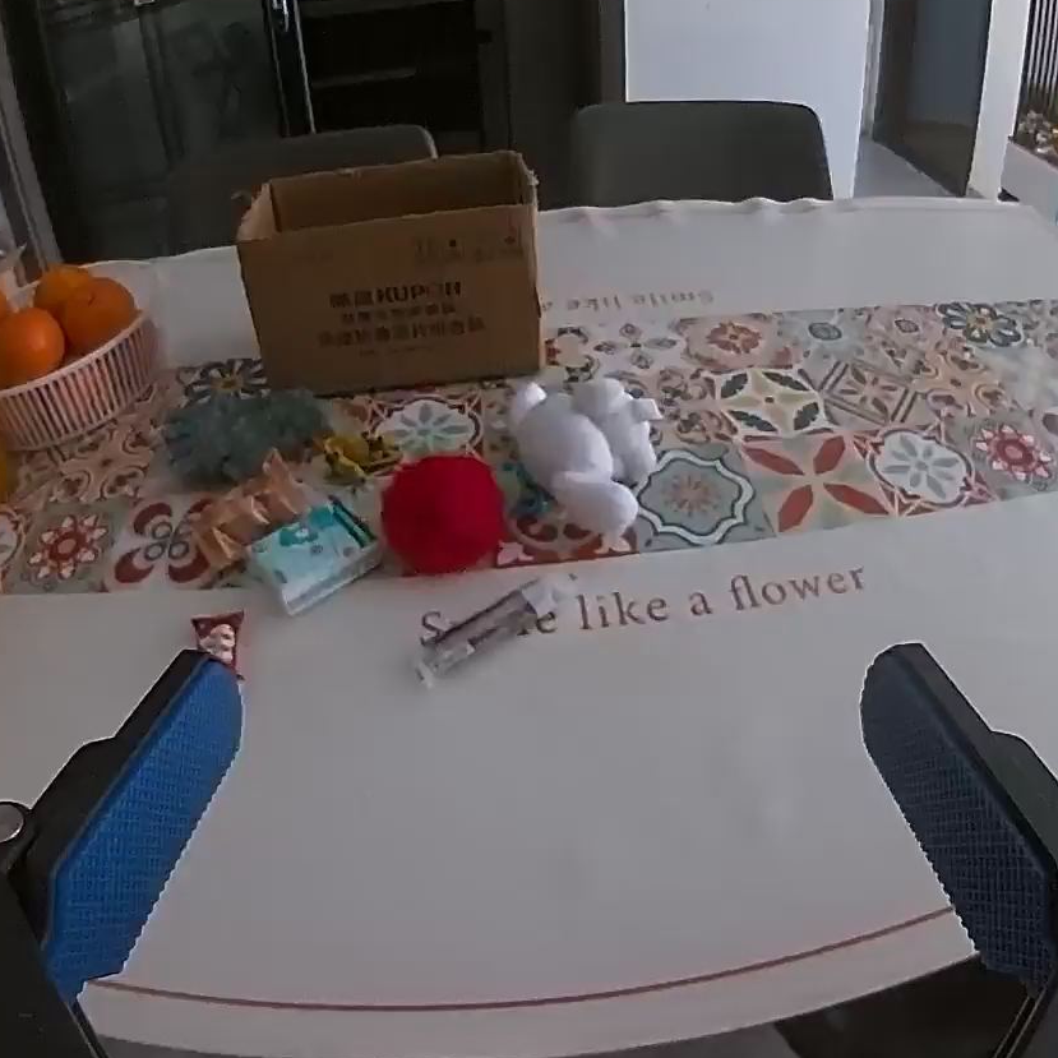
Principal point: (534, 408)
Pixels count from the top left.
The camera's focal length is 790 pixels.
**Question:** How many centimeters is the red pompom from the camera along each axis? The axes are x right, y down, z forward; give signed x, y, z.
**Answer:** [-6.4, 4.5, 46.6]

